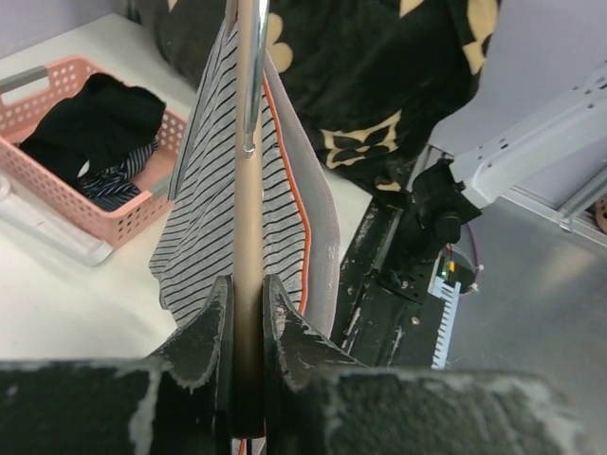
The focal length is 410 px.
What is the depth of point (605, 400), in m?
0.542
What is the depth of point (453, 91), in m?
0.600
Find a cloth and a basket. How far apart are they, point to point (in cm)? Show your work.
Cloth: at (91, 141), depth ≈ 53.8 cm
Basket: at (5, 120), depth ≈ 59.5 cm
Difference in the image plane ≈ 15.7 cm
Depth difference = 59.5 - 53.8 = 5.7 cm
Straight-line distance = √(difference in the image plane² + depth difference²) = √(15.7² + 5.7²) = 16.7 cm
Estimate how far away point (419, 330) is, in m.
0.548
